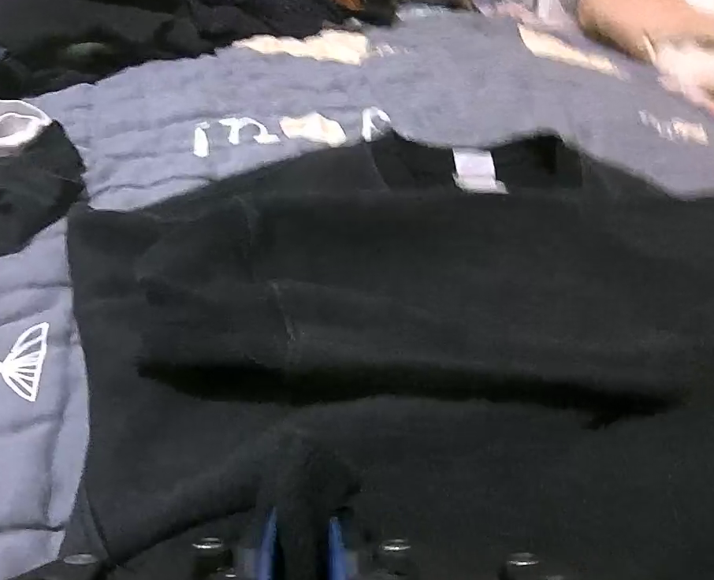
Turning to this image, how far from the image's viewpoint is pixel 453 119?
57.3 cm

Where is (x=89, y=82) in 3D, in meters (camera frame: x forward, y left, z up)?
(0.619, 0.307, 0.257)

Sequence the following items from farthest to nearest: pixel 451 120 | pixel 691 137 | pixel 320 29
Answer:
1. pixel 320 29
2. pixel 691 137
3. pixel 451 120

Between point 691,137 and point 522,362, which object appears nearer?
point 522,362

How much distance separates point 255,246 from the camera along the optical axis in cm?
28.1

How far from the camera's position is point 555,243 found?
0.32 metres

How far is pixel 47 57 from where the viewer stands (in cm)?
58.4

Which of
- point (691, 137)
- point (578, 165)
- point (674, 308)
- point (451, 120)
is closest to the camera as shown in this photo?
point (674, 308)

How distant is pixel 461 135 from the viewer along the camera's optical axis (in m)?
0.54

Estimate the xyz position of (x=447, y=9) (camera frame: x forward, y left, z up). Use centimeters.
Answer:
(122.8, -21.2, 64.1)

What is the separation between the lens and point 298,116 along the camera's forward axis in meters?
0.54

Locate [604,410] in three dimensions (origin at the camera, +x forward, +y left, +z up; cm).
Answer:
(22.3, -10.2, -4.6)

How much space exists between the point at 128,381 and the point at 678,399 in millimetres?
235

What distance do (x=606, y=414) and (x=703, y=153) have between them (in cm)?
57.1

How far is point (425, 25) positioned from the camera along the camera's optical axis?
3.352 ft

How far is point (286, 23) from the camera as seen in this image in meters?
0.85

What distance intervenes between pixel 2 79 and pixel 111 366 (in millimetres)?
523

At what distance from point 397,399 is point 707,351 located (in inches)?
6.34

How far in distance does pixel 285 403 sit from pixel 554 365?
0.11 meters

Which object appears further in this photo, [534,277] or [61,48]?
[61,48]

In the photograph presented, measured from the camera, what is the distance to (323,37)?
0.88 m
